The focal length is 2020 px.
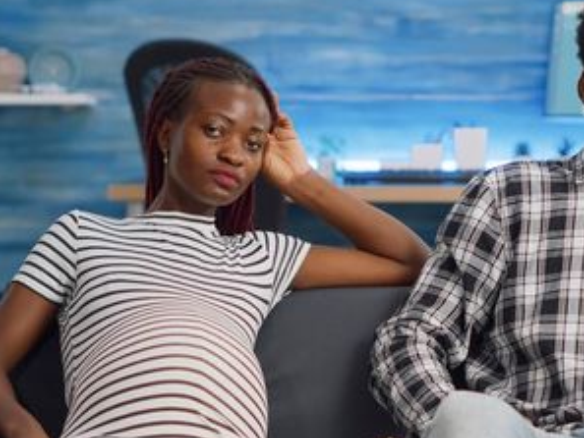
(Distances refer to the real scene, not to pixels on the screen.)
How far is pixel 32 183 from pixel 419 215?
3.91 ft

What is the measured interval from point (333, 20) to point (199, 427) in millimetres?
3442

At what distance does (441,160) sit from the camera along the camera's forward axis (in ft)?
19.1

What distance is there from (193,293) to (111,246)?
0.47ft

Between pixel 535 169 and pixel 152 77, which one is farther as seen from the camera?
pixel 152 77

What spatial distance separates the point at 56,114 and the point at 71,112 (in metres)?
0.05

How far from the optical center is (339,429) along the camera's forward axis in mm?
3069

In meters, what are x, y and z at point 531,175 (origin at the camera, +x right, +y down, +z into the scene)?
(0.37, -0.07, 3.12)

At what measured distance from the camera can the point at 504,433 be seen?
2.63 m

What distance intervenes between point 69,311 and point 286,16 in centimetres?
325

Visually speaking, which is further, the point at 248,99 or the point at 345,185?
the point at 345,185

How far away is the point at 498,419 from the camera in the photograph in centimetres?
264

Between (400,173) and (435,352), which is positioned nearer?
(435,352)

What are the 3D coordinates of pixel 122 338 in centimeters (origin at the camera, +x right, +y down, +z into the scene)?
(-24, 17, 285)

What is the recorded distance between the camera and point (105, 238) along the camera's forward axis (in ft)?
9.80

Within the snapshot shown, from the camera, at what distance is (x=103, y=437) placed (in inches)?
109

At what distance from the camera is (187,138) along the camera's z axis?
302 cm

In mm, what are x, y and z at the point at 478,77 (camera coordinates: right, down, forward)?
(563, -428, 6083)

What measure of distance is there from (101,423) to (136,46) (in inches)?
135

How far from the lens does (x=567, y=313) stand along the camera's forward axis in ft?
9.83

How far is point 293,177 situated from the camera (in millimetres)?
3190
